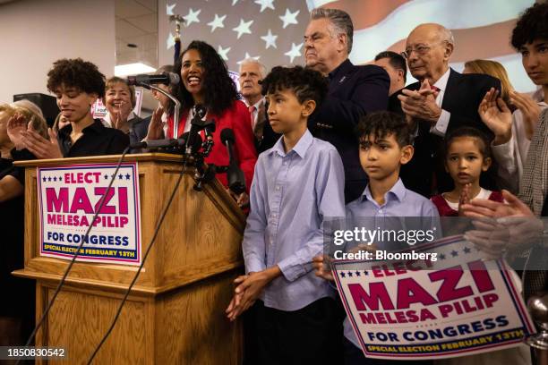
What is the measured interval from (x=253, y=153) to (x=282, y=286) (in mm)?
701

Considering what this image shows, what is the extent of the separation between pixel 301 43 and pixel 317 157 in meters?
2.81

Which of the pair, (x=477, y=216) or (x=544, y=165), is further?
(x=544, y=165)

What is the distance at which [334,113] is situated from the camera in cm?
154

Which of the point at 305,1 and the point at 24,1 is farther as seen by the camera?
the point at 24,1

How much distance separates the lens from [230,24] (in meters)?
4.23

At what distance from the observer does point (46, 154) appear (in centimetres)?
163

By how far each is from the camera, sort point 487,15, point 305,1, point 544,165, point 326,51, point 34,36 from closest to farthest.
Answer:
point 544,165 → point 326,51 → point 487,15 → point 305,1 → point 34,36

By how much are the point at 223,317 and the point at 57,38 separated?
17.4 feet

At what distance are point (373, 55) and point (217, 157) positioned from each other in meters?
2.31

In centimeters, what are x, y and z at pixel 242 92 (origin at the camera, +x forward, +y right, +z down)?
(317, -25, -70)

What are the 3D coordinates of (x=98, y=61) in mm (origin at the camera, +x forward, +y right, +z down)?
(5055, -2186, -1515)

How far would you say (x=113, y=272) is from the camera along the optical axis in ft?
3.88

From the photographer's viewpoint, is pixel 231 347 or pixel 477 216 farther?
pixel 231 347

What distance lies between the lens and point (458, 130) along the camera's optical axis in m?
1.59

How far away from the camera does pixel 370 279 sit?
1.10 meters

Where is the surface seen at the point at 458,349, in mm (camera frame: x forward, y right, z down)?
(1026, 469, 423)

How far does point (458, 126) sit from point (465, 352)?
0.95m

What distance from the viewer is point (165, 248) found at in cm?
115

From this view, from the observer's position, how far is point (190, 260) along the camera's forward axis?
125 centimetres

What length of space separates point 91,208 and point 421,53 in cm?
175

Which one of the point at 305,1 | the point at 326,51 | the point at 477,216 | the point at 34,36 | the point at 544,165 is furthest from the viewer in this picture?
the point at 34,36

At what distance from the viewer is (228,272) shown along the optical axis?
147 cm
